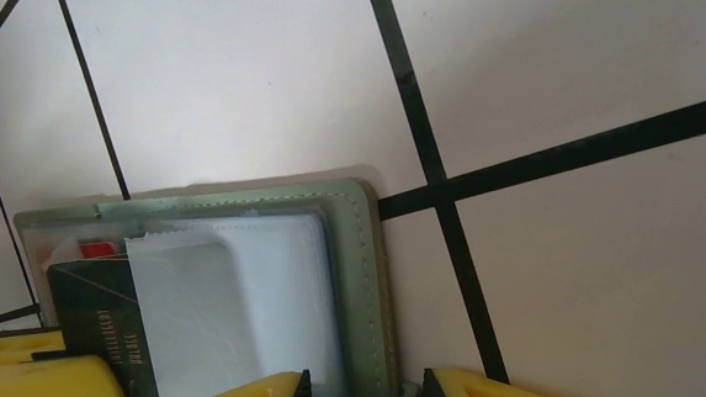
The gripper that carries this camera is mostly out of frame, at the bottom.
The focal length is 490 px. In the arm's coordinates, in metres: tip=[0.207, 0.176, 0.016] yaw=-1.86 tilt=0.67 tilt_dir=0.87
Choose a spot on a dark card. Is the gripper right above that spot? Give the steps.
Dark card: pixel (94, 322)
Where the gripper would land: (376, 390)
Offset right in the picture ≈ -0.077 m
Offset up in the picture ≈ 0.002 m
Picture right, in the arm's axes = (cos(yaw), sin(yaw)) = (cos(-1.86), sin(-1.86)) = (-0.285, -0.958)
Picture up, in the arm's axes = (-sin(yaw), cos(yaw)) = (0.958, -0.285)
Move = offset right * picture right + offset up * picture up = -0.077 * (-0.285, -0.958) + 0.002 * (0.958, -0.285) = (0.024, 0.073) m
New position = tip + move = (0.207, 0.176) + (0.024, 0.073) = (0.231, 0.249) m
Distance to move = sqrt(0.024^2 + 0.073^2) = 0.077 m
Lined up (within 0.02 m)? 0.077 >= 0.02, so no
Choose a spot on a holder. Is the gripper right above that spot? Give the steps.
Holder: pixel (359, 273)
Where the gripper would land: (376, 390)
Offset right in the picture ≈ -0.004 m
Offset up in the picture ≈ 0.023 m
Picture right, in the arm's axes = (cos(yaw), sin(yaw)) = (cos(-1.86), sin(-1.86)) = (-0.285, -0.958)
Picture up, in the arm's axes = (-sin(yaw), cos(yaw)) = (0.958, -0.285)
Move = offset right * picture right + offset up * picture up = -0.004 * (-0.285, -0.958) + 0.023 * (0.958, -0.285) = (0.023, -0.003) m
New position = tip + move = (0.207, 0.176) + (0.023, -0.003) = (0.230, 0.173) m
Distance to move = sqrt(0.023^2 + (-0.003)^2) = 0.023 m
Lined up (within 0.02 m)? 0.023 >= 0.02, so no
